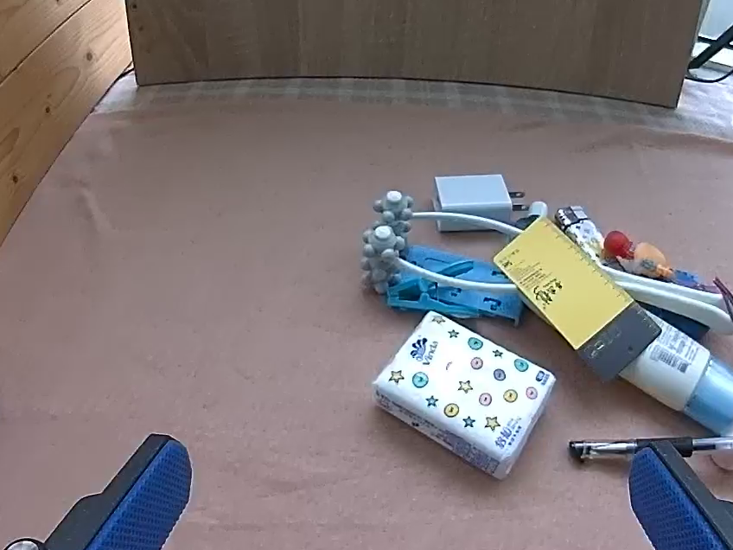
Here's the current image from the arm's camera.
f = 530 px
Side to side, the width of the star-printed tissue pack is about 74 millimetres.
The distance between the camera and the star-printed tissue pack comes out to 241 millimetres.
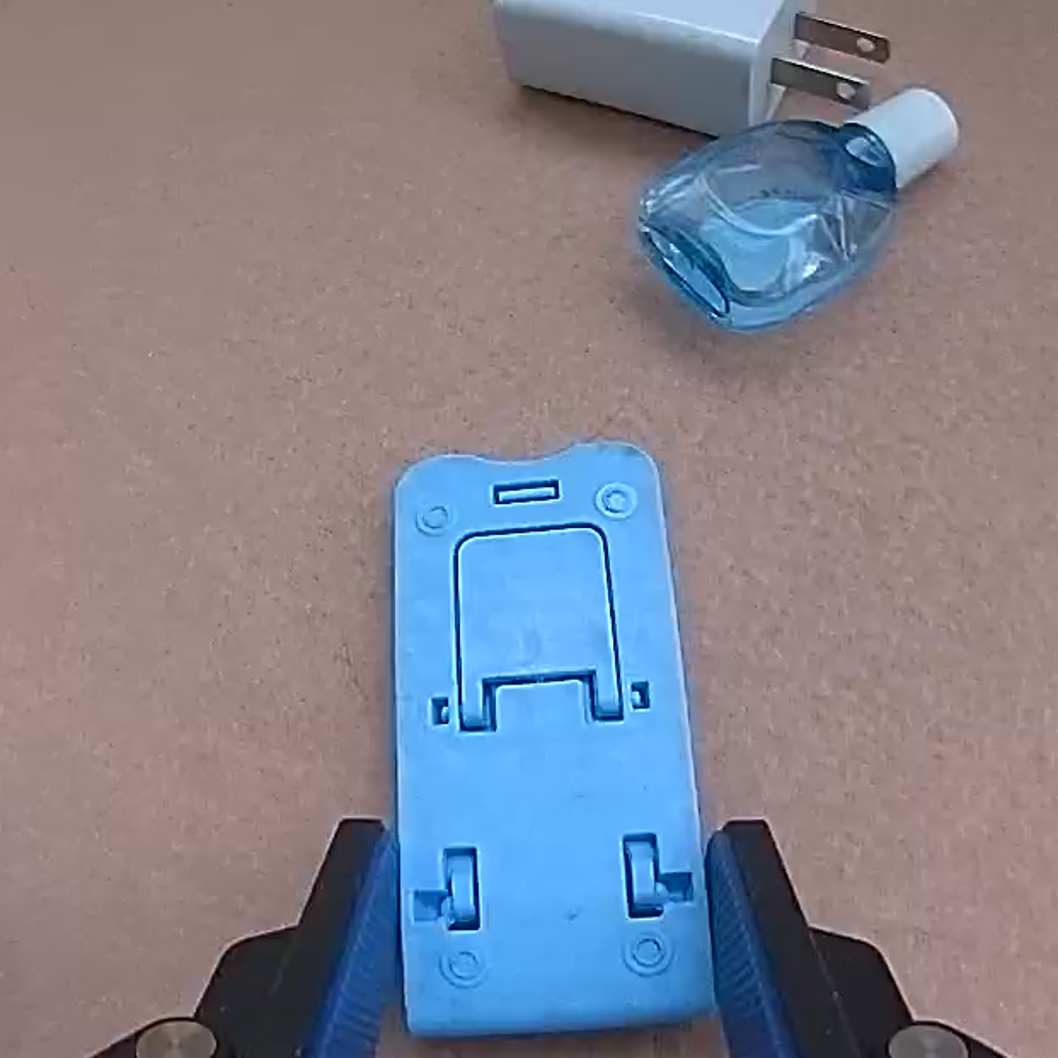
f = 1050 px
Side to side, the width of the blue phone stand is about 37 millimetres.
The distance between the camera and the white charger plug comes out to 150 millimetres.
